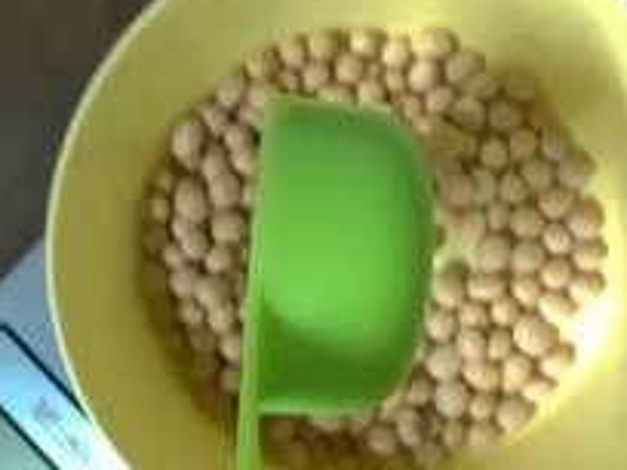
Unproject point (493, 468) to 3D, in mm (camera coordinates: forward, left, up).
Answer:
(202, -36, -47)

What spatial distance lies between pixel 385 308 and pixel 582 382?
0.095 metres

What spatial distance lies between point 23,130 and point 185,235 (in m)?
0.086

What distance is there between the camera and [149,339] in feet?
0.657

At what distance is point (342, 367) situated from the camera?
123 mm

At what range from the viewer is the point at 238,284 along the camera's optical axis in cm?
20.3

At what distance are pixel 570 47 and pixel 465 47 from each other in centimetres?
2.8

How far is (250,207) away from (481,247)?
48 millimetres

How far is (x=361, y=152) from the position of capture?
0.130 m

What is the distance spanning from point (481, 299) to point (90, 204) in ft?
0.267

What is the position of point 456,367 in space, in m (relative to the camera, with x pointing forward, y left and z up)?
(0.208, -0.029, -0.027)

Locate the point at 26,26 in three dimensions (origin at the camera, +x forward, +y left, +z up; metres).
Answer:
(0.265, 0.077, 0.056)

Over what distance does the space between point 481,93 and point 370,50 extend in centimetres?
2.4

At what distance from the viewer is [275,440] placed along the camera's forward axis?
205mm

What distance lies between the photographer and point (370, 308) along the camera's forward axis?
0.124 metres

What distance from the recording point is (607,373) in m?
0.198

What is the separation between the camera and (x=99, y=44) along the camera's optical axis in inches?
10.34

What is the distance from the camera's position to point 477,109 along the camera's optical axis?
0.208 meters
